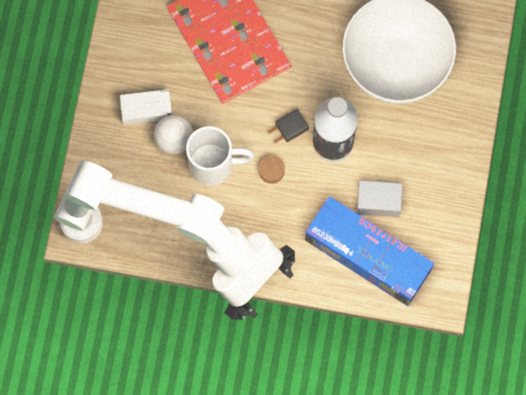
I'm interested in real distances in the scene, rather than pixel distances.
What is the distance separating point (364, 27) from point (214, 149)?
0.326 metres

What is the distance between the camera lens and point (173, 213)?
294.5 centimetres

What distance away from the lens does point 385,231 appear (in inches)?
128.42

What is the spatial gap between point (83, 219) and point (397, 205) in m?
0.513

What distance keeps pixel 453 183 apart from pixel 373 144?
148 mm

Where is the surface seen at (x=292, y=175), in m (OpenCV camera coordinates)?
(0.050, -0.036, 3.285)

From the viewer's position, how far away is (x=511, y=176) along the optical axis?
4.053 meters

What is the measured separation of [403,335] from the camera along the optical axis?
3.974m

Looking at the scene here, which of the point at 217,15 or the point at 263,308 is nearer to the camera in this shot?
the point at 217,15

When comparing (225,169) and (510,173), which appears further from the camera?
(510,173)

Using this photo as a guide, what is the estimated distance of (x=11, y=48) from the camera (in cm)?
411.9

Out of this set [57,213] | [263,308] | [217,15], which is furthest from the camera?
[263,308]

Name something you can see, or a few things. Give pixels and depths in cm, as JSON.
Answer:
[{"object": "ball", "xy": [173, 134], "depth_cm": 323.6}, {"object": "block", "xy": [379, 198], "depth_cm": 322.7}]

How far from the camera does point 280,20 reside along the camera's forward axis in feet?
10.989

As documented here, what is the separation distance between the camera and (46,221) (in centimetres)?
403.1

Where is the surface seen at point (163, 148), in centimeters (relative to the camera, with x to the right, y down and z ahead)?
(-16.5, -8.1, 325.4)

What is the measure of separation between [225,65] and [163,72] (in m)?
0.107

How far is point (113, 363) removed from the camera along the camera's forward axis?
396.1cm
